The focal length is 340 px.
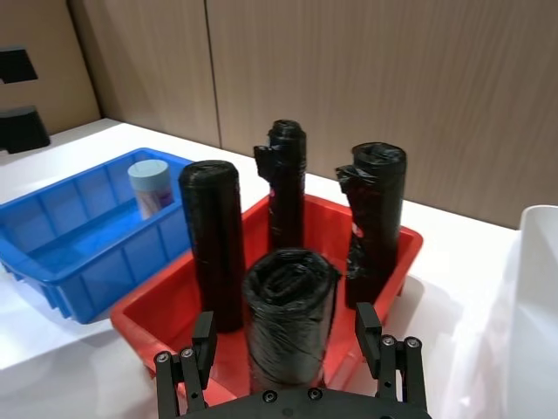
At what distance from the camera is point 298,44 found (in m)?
0.508

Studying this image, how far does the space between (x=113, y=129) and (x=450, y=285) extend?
0.749m

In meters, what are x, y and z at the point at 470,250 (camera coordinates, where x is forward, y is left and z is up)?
(0.431, -0.244, -0.051)

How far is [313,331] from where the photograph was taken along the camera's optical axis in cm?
15.7

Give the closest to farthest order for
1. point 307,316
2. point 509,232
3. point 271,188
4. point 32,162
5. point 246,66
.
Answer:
1. point 307,316
2. point 271,188
3. point 509,232
4. point 246,66
5. point 32,162

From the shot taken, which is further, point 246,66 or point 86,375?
point 246,66

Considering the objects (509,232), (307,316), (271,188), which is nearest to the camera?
(307,316)

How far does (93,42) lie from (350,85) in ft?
1.950

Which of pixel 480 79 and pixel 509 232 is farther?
pixel 509 232

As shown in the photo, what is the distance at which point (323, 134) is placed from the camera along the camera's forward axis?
21.93 inches

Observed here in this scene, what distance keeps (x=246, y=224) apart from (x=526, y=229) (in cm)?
26.2

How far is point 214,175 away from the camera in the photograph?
0.248 metres

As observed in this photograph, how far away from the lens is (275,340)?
6.13 inches

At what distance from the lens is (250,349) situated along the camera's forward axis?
177 millimetres

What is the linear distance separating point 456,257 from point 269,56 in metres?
0.400

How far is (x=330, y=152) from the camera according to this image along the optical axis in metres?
0.567

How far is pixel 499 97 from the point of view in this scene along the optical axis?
404 mm

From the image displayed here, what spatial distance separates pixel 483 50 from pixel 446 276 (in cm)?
26.3

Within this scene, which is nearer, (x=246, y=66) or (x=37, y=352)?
(x=37, y=352)

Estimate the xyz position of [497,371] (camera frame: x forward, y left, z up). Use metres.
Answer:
(0.198, -0.128, -0.094)

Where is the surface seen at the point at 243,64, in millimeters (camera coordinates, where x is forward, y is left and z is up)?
(575, 57, 245)

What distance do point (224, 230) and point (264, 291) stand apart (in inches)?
4.53

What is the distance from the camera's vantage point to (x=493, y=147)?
431 millimetres
